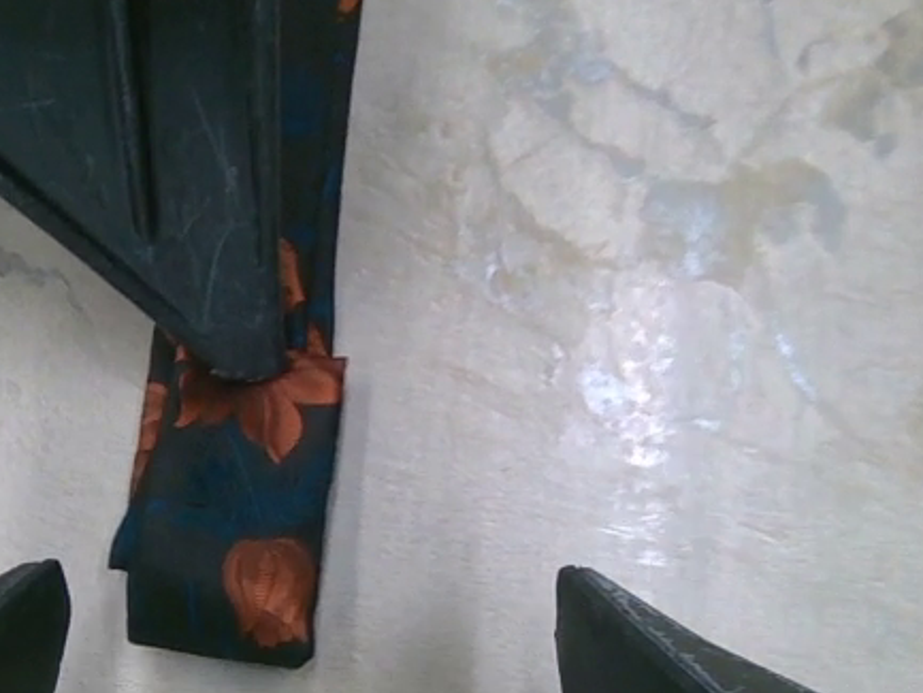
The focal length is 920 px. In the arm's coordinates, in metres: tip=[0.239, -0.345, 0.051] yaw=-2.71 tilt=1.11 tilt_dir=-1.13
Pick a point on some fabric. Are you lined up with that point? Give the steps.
Fabric: pixel (224, 527)
Going straight down, the gripper lands at: (314, 604)
Gap right in the picture ~ -0.017 m
Gap up in the picture ~ 0.013 m
Picture right, in the arm's axes = (cos(yaw), sin(yaw)) = (cos(-2.71), sin(-2.71)) = (-0.908, -0.418)
Picture up, in the arm's axes = (-sin(yaw), cos(yaw)) = (0.418, -0.908)
Move = gap right * picture right + gap up * picture up = -0.017 * (-0.908, -0.418) + 0.013 * (0.418, -0.908) = (0.021, -0.005) m
Goal = tip + move = (0.239, -0.345) + (0.021, -0.005) = (0.260, -0.350) m
Length of the move = sqrt(0.021**2 + (-0.005)**2) = 0.022 m
Lined up (within 0.02 m)? 0.022 >= 0.02, so no
